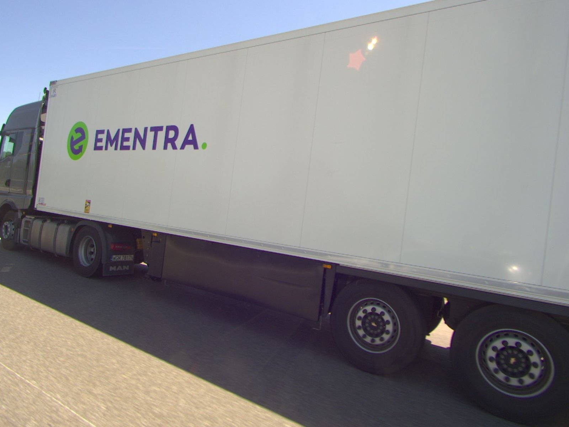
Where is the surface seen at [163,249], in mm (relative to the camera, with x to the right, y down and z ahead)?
(-2198, 628, 6259)

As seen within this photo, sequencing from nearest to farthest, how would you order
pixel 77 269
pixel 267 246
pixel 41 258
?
pixel 267 246, pixel 77 269, pixel 41 258

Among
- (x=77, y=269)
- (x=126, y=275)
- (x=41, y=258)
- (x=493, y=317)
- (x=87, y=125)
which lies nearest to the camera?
(x=493, y=317)

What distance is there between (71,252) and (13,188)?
323 centimetres

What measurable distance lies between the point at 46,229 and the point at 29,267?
3.05 ft

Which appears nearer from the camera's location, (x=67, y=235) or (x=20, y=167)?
(x=67, y=235)

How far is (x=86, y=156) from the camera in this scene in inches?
270

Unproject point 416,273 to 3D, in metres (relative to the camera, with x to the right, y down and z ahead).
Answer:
(1.37, 0.60, 3.70)

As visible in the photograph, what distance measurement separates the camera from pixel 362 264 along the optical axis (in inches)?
156

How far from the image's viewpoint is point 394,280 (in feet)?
12.6

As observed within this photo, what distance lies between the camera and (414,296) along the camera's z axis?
3942 mm

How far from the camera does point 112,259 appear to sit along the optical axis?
21.1 feet

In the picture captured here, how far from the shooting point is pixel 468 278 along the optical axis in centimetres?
348

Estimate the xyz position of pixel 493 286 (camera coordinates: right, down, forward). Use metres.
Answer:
(1.95, 0.66, 3.38)

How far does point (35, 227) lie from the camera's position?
305 inches

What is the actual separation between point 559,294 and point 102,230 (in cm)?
714

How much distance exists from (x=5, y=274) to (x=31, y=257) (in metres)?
2.00

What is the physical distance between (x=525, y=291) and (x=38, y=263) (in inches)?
344

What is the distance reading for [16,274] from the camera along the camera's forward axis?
20.5 feet

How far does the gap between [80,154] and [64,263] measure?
2609 millimetres

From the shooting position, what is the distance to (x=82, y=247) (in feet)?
22.3

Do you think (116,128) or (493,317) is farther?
(116,128)

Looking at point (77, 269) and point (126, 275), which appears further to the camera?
point (77, 269)
